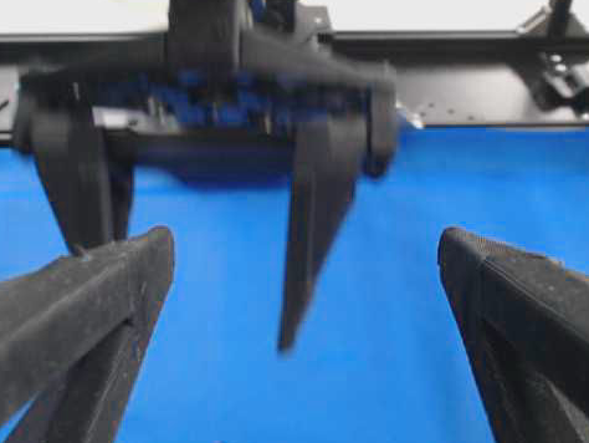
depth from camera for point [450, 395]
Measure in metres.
roughly 0.509 m
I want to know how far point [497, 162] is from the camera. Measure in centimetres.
roughly 67.4 cm
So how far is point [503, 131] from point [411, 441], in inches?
roughly 11.9 in
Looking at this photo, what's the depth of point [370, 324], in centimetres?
roughly 55.1 cm
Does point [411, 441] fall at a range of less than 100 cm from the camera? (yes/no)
yes
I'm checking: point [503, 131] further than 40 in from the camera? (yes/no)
no
